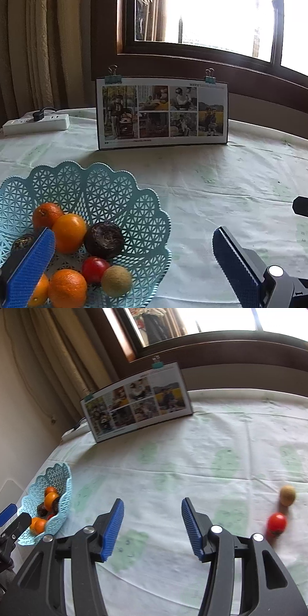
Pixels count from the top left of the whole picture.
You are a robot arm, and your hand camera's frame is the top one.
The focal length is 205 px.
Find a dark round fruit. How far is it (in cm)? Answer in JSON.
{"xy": [104, 240], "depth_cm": 19.6}
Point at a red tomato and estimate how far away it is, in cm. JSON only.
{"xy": [95, 269], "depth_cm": 17.0}
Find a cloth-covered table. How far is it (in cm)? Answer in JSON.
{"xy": [234, 171], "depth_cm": 34.9}
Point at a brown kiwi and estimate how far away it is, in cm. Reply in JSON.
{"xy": [116, 280], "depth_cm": 15.0}
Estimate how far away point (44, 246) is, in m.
0.096
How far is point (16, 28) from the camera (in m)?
0.556
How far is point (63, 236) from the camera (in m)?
0.191
